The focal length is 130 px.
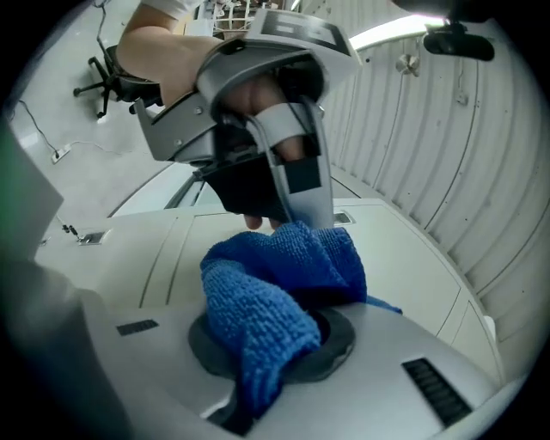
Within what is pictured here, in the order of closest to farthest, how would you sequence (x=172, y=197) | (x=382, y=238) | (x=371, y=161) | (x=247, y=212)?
(x=247, y=212), (x=382, y=238), (x=371, y=161), (x=172, y=197)

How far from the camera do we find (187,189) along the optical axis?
2087mm

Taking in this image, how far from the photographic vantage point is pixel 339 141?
69.19 inches

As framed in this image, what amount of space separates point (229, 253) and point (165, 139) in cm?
9.1

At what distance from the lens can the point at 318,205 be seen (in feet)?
0.244

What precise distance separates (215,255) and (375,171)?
1.778 metres

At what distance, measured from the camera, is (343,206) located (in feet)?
0.832

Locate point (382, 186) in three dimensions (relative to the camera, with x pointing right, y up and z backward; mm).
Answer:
(1186, 367, -1190)

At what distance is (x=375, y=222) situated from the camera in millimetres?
221

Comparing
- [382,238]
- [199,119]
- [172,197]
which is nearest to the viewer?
[199,119]

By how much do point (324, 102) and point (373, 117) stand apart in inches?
48.23

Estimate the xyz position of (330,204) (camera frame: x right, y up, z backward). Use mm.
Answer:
(33, 9, -75)

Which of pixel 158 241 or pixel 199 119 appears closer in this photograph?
pixel 199 119

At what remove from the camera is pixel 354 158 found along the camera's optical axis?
153.6 cm

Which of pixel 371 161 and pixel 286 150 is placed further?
pixel 371 161

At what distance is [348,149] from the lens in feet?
5.280

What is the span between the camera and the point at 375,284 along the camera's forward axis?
0.122 metres

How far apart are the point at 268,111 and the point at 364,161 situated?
73.04 inches

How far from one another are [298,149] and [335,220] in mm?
178

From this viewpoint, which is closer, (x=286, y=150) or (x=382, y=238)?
(x=286, y=150)

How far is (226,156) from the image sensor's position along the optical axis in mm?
99

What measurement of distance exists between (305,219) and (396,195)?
156.2 cm

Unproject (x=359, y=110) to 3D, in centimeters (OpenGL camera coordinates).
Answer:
(108.4, 142.8, -122.0)
